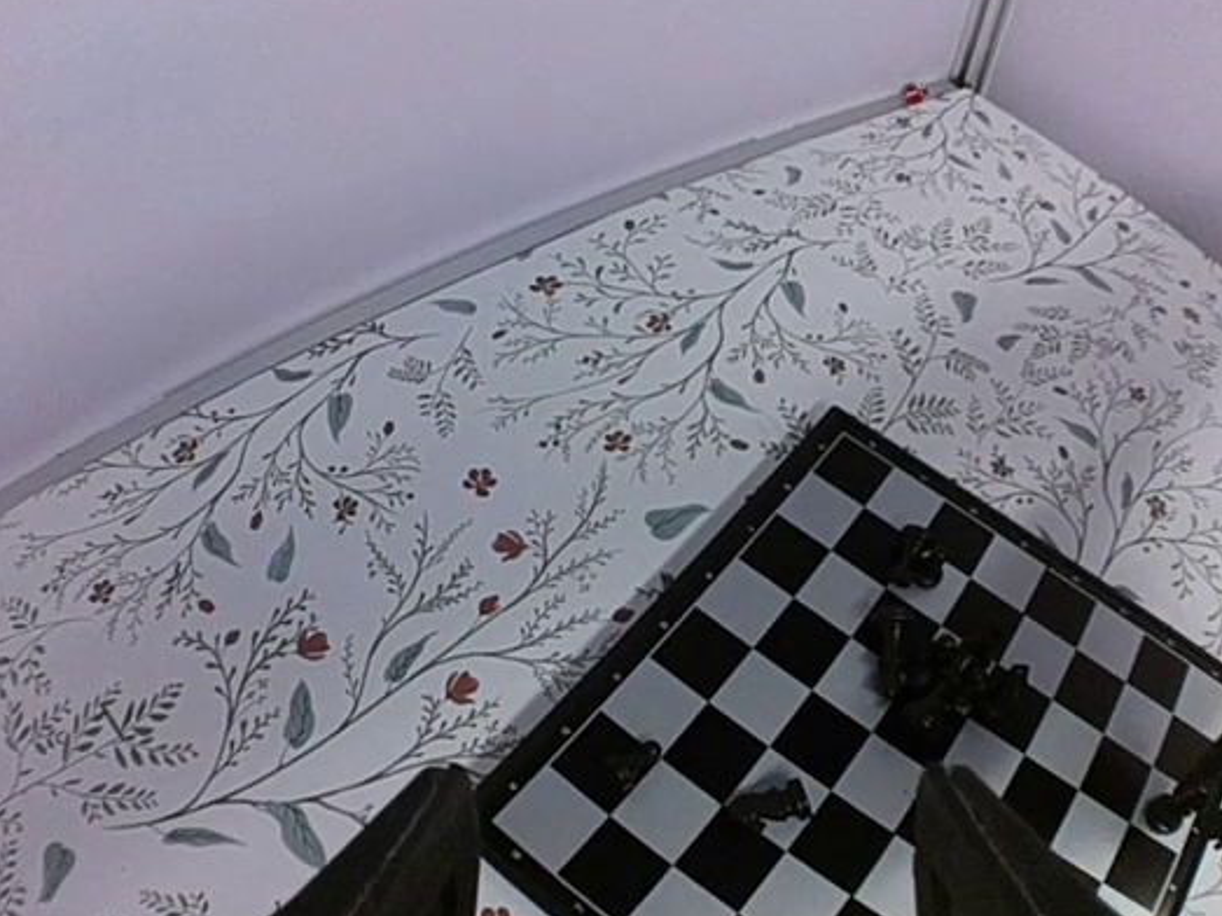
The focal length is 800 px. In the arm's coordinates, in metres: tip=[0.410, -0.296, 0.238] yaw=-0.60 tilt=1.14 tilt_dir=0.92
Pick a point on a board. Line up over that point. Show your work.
Board: at (751, 627)
Where the gripper would land: (636, 910)
Gap right in the image ~ 0.046 m
Gap up in the image ~ 0.122 m
Image right, in the arm's axes = (cos(yaw), sin(yaw)) = (cos(-0.60), sin(-0.60)) = (0.825, -0.565)
Image up, in the arm's axes = (-sin(yaw), cos(yaw)) = (0.565, 0.825)
Move = gap right * image right + gap up * image up = 0.046 * (0.825, -0.565) + 0.122 * (0.565, 0.825) = (0.107, 0.075) m
Target = tip + move = (0.410, -0.296) + (0.107, 0.075) = (0.517, -0.221) m
Distance to move = sqrt(0.107**2 + 0.075**2) = 0.131 m
Lined up to begin with (within 0.02 m)? 0.131 >= 0.02, so no
